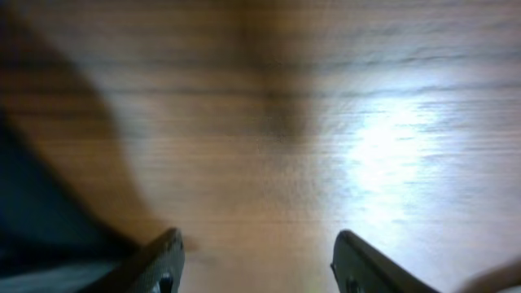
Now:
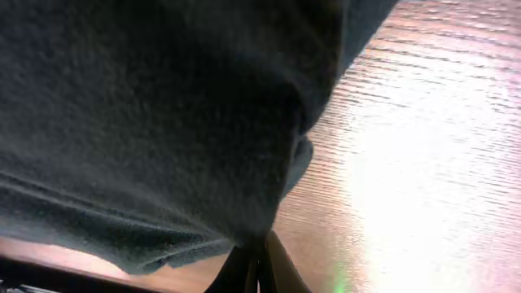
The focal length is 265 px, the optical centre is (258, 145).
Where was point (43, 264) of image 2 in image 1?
out of view
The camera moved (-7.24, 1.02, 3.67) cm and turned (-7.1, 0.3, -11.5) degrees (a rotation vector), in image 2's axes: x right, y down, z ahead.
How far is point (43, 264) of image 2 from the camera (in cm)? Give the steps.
Same point in image 1: out of view, so can't triangulate
Estimated depth: about 29.3 cm
